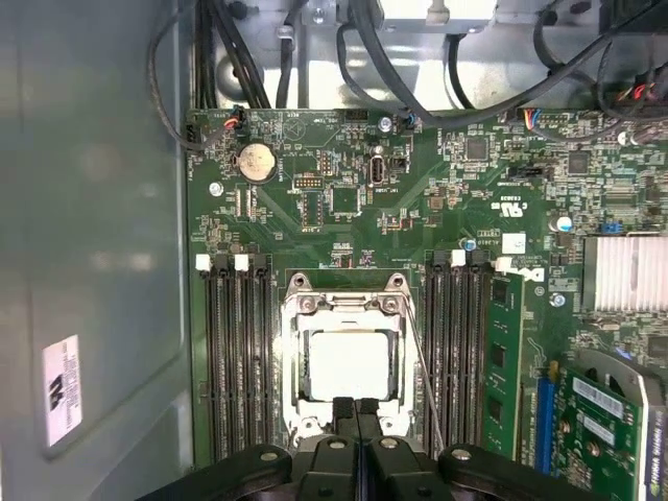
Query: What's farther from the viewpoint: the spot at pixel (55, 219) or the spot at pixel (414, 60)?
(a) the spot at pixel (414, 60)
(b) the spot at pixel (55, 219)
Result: a
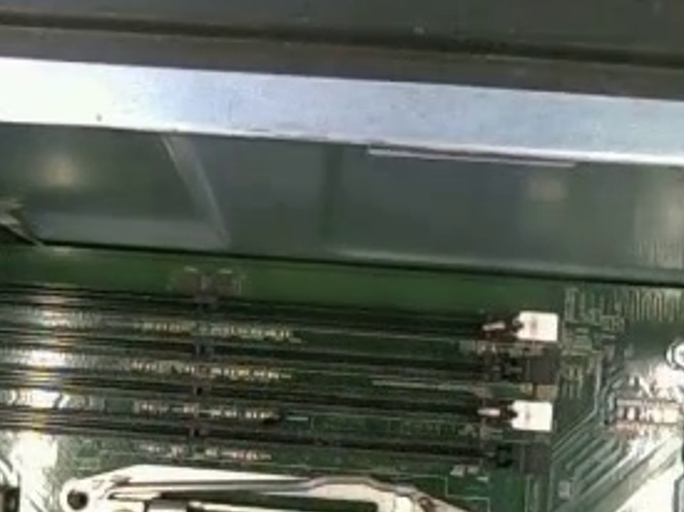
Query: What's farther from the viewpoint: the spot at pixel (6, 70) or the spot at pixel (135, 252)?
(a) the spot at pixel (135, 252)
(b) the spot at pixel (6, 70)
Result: a
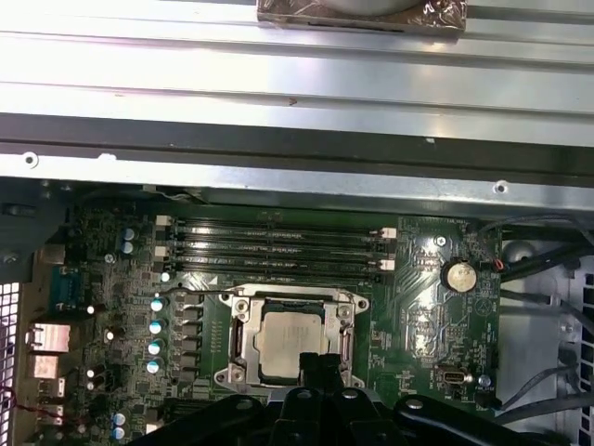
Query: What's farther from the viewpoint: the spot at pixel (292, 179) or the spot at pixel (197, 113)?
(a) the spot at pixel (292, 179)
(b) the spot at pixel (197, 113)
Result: b
